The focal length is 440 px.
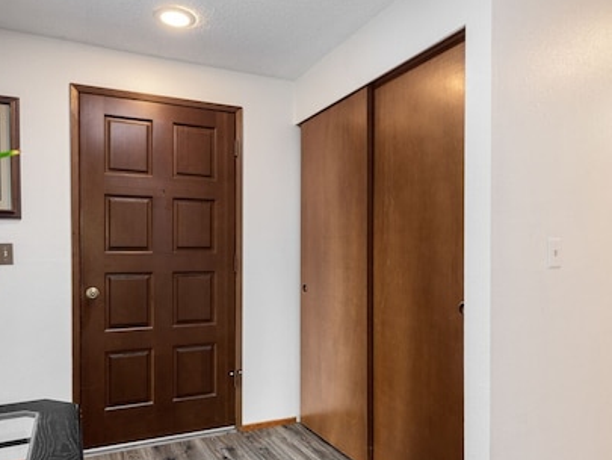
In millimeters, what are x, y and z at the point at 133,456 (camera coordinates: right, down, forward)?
(-957, 1252, 2356)

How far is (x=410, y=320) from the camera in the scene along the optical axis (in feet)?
6.72

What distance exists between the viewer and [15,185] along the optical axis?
2.18 metres

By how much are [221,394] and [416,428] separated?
1262 millimetres

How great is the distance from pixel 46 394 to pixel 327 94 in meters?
2.27

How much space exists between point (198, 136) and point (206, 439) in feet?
6.01

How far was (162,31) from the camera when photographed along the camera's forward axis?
229 centimetres

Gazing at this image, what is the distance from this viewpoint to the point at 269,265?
9.35ft

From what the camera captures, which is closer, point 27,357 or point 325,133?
point 27,357

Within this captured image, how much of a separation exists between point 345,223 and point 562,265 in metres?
1.06

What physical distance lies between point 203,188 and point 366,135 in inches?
41.0

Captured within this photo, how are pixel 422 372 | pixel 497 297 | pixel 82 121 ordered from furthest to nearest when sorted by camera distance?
pixel 82 121 → pixel 422 372 → pixel 497 297

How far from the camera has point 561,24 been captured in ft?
5.91

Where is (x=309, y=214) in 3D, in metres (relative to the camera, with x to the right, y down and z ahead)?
(0.01, -0.10, 2.85)

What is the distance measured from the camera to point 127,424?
96.3 inches

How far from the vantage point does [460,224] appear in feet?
5.84

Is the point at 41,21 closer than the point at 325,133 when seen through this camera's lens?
Yes

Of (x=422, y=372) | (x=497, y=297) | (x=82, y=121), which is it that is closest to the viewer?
(x=497, y=297)

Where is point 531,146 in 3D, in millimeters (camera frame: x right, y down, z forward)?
(821, -305, 1713)

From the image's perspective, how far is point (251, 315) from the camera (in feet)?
9.18

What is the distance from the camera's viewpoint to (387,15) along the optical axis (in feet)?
7.01

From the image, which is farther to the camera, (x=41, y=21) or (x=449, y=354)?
(x=41, y=21)

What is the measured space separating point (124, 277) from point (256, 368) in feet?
3.28
